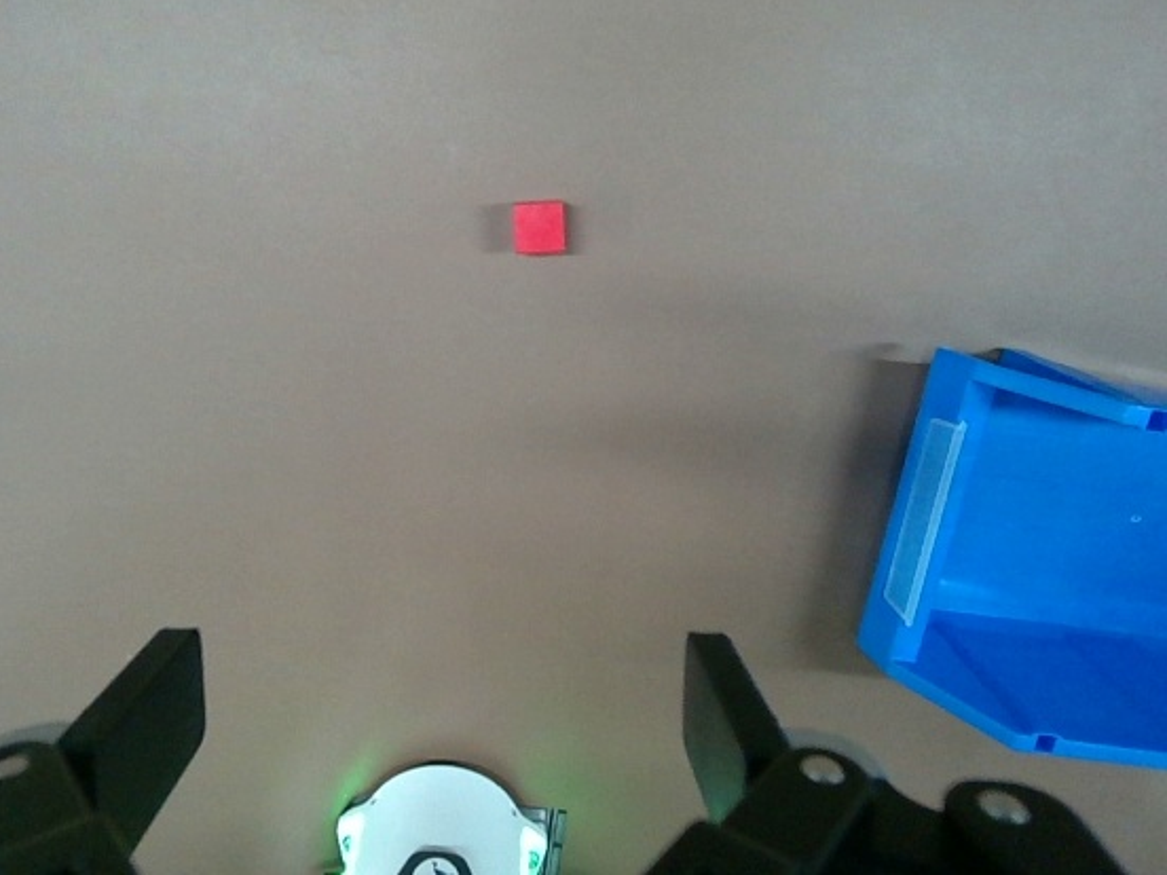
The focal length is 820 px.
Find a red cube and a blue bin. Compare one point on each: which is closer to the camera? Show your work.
Red cube: pixel (540, 220), depth ≈ 56.8 cm
Blue bin: pixel (1020, 588), depth ≈ 64.5 cm
Comparison: 56.8 < 64.5
Answer: red cube
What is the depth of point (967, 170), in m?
0.569
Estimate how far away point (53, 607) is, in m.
0.676
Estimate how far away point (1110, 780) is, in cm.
68.5
